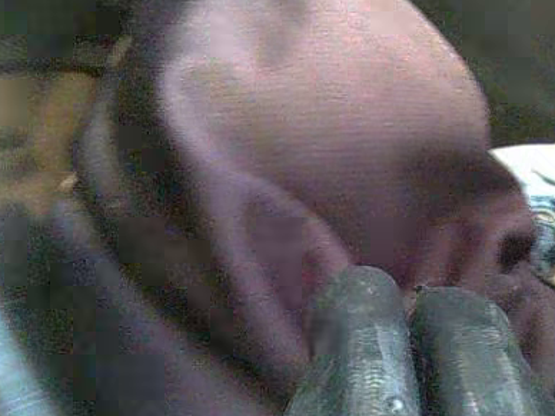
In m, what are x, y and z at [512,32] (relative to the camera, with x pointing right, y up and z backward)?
(0.125, 0.094, -0.301)

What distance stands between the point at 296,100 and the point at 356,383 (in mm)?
107

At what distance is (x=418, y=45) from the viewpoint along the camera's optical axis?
0.185m

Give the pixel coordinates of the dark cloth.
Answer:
[321,170]

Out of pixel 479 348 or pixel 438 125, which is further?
pixel 438 125

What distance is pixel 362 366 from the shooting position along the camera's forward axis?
6.3cm

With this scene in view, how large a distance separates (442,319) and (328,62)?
0.362 ft

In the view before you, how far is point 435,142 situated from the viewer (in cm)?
17.3

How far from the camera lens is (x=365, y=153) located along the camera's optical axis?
0.162 m

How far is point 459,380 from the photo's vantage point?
0.062m

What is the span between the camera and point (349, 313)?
0.072 meters

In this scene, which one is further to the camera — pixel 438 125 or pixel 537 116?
pixel 537 116

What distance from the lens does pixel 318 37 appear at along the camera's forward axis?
6.76 inches

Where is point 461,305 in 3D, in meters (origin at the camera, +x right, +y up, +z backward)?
(0.025, -0.013, -0.076)

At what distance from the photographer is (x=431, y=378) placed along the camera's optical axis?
6.6 cm

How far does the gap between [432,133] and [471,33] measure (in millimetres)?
166

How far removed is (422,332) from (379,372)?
0.014m
